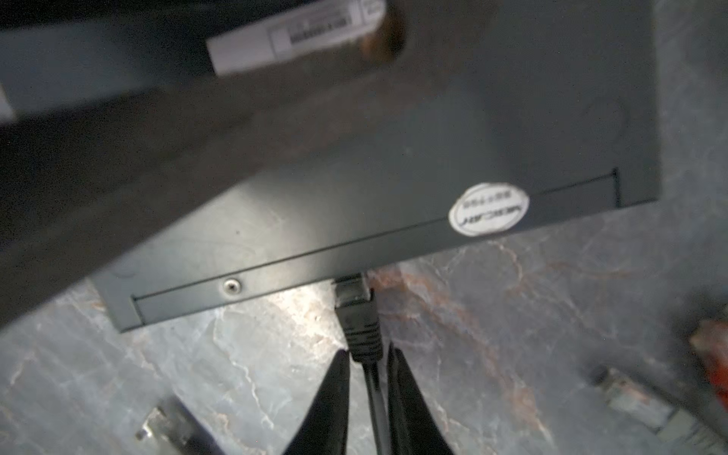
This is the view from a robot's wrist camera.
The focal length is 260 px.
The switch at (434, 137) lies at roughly 64 mm from the camera.
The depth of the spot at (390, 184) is 67 mm.
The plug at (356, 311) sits 82 mm from the camera.
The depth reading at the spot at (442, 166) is 65 mm.
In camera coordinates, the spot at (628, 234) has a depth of 90 mm.
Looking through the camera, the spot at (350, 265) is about 72 mm away.
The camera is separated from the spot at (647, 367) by 100 mm.
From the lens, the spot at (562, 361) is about 101 mm away.
